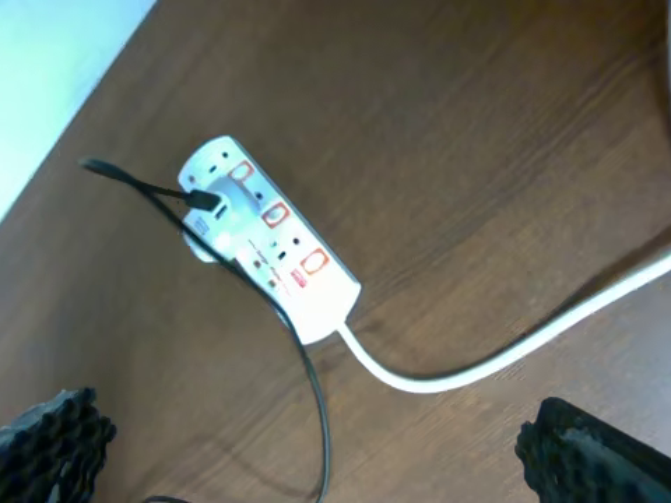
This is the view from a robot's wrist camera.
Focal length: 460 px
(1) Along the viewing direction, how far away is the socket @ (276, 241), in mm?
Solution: 384
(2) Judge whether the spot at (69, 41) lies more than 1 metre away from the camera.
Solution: No.
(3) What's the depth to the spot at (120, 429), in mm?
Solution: 462
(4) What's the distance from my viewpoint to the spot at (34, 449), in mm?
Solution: 72
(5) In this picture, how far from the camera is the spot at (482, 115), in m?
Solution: 0.358
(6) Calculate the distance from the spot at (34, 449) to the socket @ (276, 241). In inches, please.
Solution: 12.4
